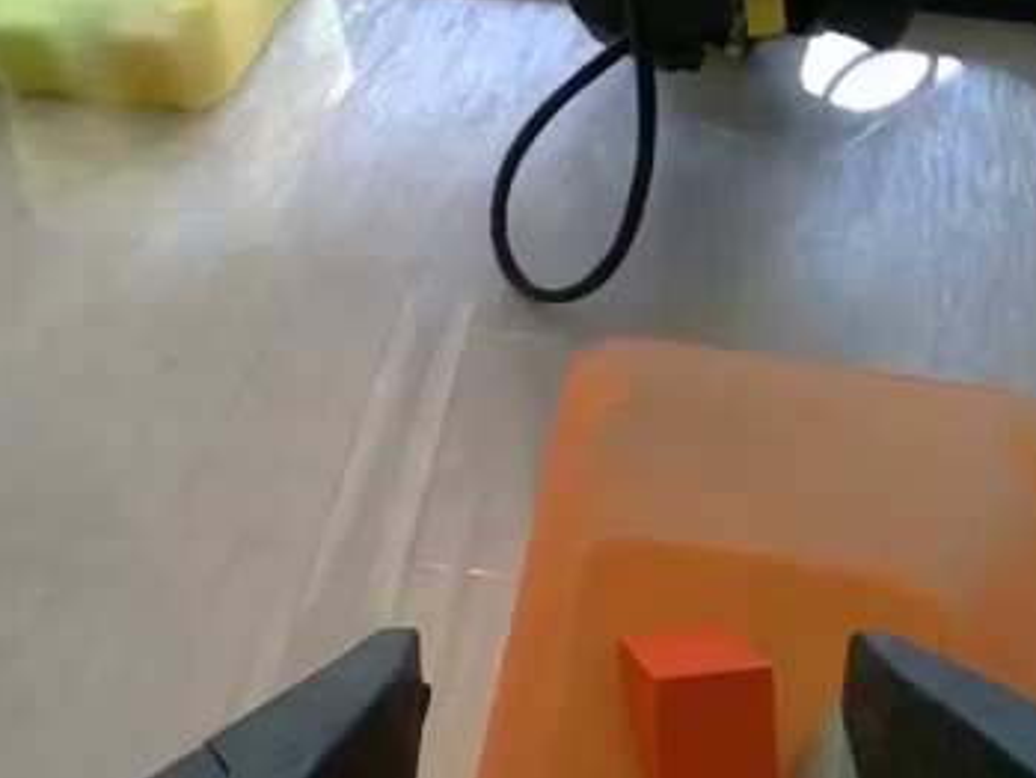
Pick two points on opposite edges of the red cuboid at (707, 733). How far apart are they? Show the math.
Real span ≈ 3.2 cm
Edge pixels: (640, 742), (775, 725)
Apparent span = √((775 − 640)² + (742 − 725)²) = 136 px
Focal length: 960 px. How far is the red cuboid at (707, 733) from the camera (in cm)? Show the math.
Depth = focal length × real span / apparent span = 960 × 3.2 / 136 = 22.6 cm
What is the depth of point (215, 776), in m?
0.071
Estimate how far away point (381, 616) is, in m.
0.269
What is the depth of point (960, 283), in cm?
36.1
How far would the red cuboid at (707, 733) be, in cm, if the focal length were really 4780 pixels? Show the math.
Depth = focal length × real span / apparent span = 4780 × 3.2 / 136 = 112.5 cm
